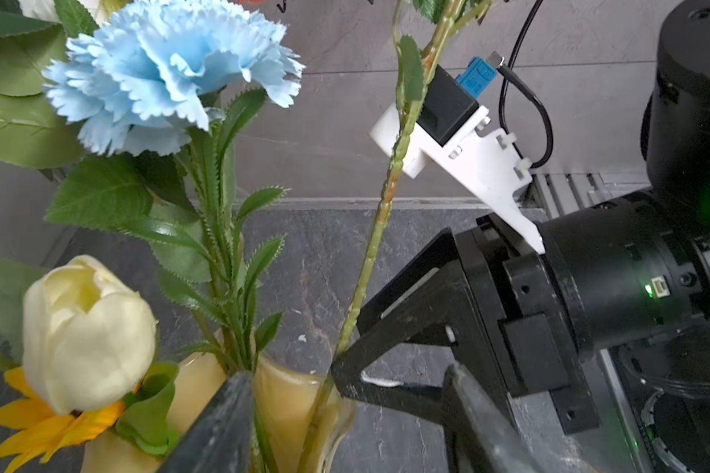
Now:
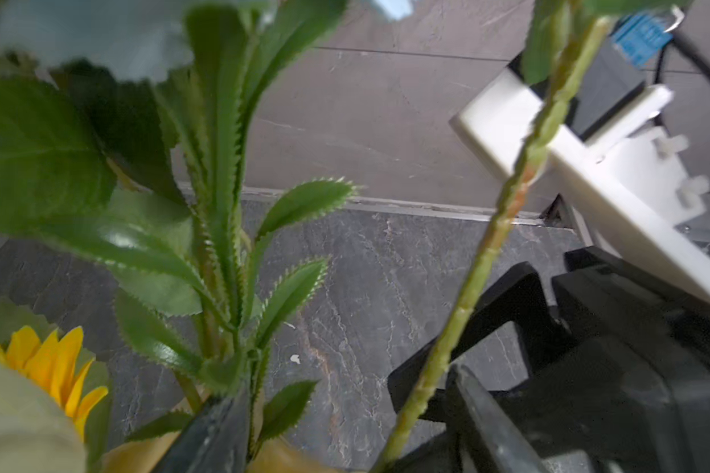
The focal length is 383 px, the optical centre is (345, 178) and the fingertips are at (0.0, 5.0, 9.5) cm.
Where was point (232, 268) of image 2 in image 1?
[223, 243]
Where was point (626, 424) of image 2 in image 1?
[449, 302]
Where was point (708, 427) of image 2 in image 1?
[488, 297]
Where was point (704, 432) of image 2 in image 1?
[486, 300]
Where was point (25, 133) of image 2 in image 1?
[108, 179]
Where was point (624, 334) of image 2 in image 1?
[462, 257]
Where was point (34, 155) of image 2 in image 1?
[113, 190]
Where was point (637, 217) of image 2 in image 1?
[475, 189]
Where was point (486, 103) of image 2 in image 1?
[386, 125]
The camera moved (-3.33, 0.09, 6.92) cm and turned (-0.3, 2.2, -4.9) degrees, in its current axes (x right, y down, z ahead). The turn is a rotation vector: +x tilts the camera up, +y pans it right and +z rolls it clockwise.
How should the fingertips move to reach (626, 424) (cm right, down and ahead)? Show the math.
Same point in image 1: (449, 302)
Lens distortion: small
Without the rotation = (449, 302) rotated by (0.3, -2.2, 4.9) degrees = (422, 306)
Shift in x = 422 - 626 = -204 px
Pixels from centre = 422 - 345 = 77 px
Depth = (focal length * move right - pixels from centre * move ahead) / shift = (383 * (-3.33) - 77 * 6.92) / (-204) = (-1275.39 - 532.84) / (-204) = -1808.23 / (-204) = 8.9 cm
Right of the camera ≈ 6.5 cm
Down from the camera ≈ 5.4 cm
Offset = (right, down, depth) - fingertips = (6.5, 5.4, 8.9) - (0.0, 5.0, 9.5) = (6.5, 0.4, -0.6) cm
Between the fingers? no
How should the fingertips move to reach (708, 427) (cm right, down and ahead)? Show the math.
Same point in image 1: (488, 297)
Lens distortion: small
Without the rotation = (488, 297) rotated by (0.3, -2.2, 4.9) degrees = (461, 304)
Shift in x = 461 - 708 = -247 px
Pixels from centre = 461 - 345 = 116 px
Depth = (focal length * move right - pixels from centre * move ahead) / shift = (383 * (-3.33) - 116 * 6.92) / (-247) = (-1275.39 - 802.72) / (-247) = -2078.11 / (-247) = 8.4 cm
Right of the camera ≈ 8.0 cm
Down from the camera ≈ 5.2 cm
Offset = (right, down, depth) - fingertips = (8.0, 5.2, 8.4) - (0.0, 5.0, 9.5) = (8.0, 0.2, -1.1) cm
Between the fingers? no
